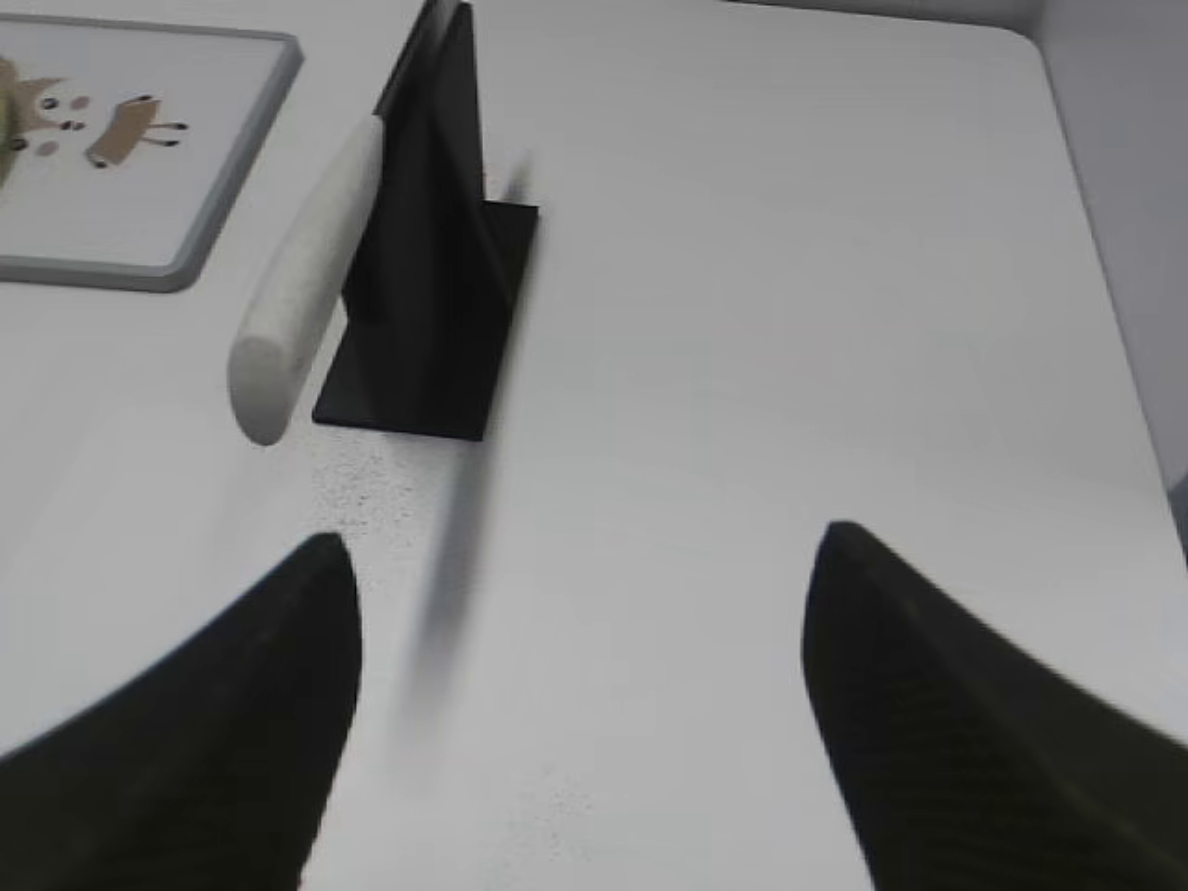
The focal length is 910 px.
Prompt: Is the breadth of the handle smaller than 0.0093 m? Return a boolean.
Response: false

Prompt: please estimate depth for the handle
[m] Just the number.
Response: 0.267

